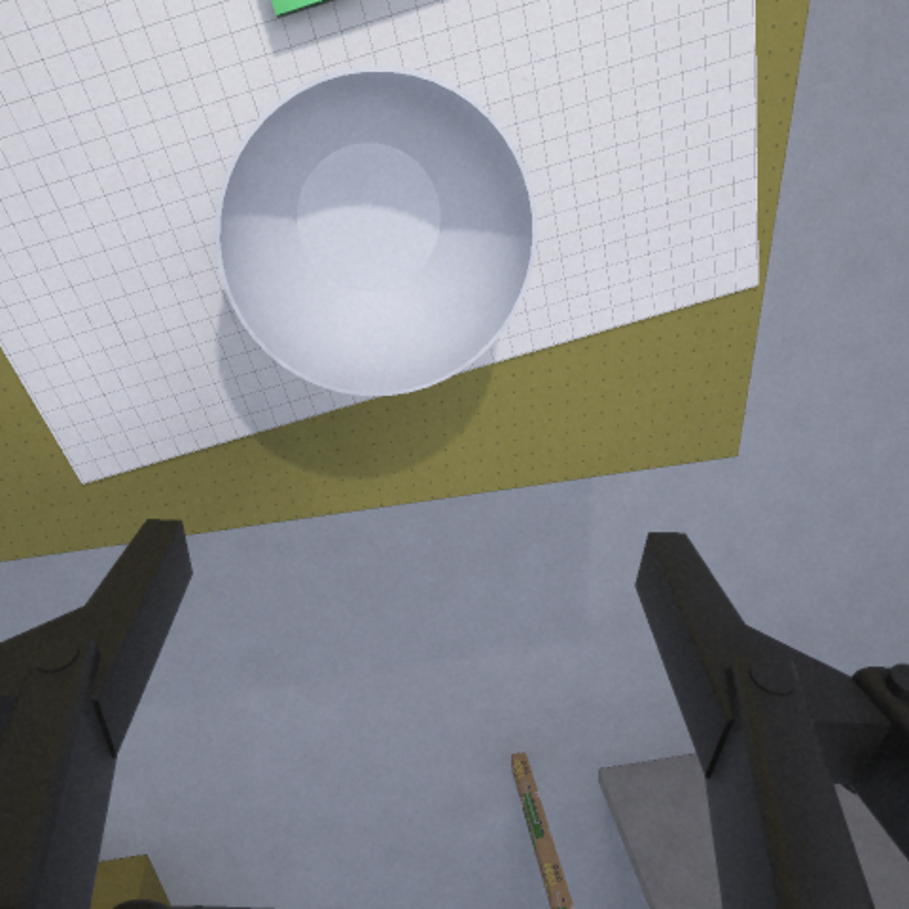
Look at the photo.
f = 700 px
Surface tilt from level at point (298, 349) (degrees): 76 degrees
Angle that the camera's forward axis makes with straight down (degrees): 31 degrees
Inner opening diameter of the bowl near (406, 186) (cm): 12 centimeters
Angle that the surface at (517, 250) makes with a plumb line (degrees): 10 degrees
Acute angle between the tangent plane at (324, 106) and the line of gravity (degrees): 29 degrees
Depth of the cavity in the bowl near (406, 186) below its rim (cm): 6 centimeters
